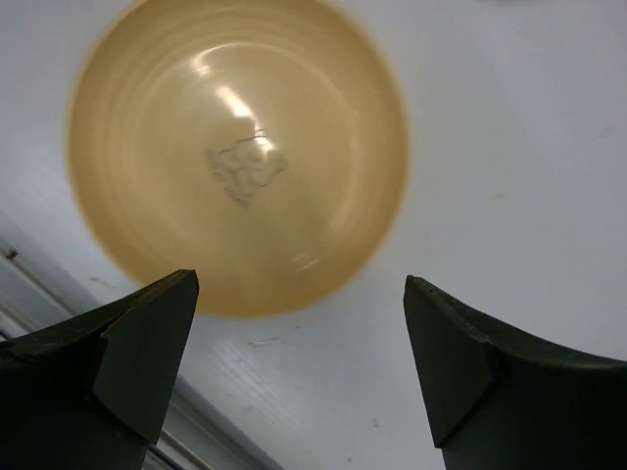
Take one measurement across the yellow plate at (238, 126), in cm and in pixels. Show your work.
Real size ≈ 19.9 cm
Edges: (69, 159), (407, 159)
Size in pixels = 407 - 69 = 338 px
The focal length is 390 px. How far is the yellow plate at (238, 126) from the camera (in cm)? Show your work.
Depth = focal length · real size / size in pixels = 390 · 19.9 / 338 = 23.0 cm
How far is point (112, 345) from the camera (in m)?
0.089
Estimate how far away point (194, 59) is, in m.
0.223
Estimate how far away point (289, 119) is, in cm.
24.5
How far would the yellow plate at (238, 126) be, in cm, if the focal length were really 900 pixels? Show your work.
Depth = focal length · real size / size in pixels = 900 · 19.9 / 338 = 53.0 cm
